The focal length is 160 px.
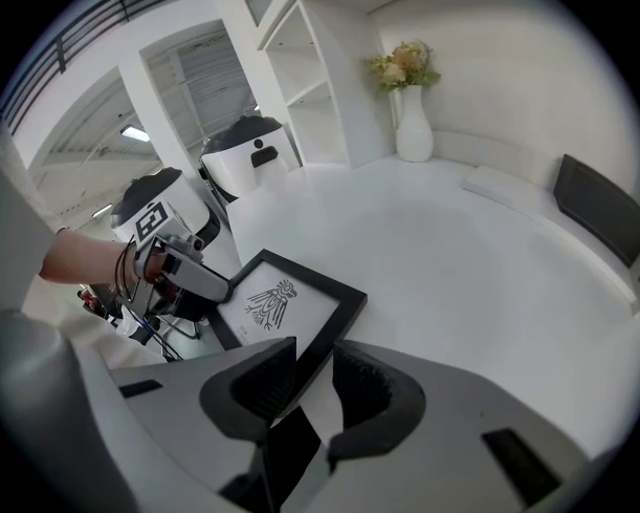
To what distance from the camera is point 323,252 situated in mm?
207

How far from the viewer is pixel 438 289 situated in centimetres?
13.0

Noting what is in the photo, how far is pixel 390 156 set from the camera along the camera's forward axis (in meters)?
0.444

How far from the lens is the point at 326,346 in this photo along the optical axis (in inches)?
4.49

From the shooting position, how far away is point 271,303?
0.143 m

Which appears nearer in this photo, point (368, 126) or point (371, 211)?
point (371, 211)

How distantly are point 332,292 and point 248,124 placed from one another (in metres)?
0.999

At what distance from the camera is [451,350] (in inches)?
3.58

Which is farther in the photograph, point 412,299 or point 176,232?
point 176,232

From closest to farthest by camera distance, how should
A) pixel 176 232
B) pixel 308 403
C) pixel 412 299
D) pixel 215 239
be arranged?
pixel 308 403 < pixel 412 299 < pixel 176 232 < pixel 215 239

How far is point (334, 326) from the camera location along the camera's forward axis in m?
0.121

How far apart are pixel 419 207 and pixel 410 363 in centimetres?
23.4

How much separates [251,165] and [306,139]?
1.285 feet

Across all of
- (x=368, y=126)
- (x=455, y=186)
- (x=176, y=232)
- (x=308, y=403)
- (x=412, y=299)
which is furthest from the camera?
(x=368, y=126)

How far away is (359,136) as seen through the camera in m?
0.382

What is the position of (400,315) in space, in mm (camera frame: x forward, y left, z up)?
(125, -71, -51)

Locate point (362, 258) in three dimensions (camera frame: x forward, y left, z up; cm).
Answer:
(18.1, -5.0, -0.2)

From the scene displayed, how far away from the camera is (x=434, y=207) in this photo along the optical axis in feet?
0.697

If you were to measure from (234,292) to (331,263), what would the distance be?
4.60 inches

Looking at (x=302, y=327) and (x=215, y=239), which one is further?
(x=215, y=239)

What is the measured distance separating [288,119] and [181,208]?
71.1 cm

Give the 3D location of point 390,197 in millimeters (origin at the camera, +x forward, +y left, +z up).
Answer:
(261, -125, 105)

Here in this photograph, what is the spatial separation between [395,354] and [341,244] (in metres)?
0.150
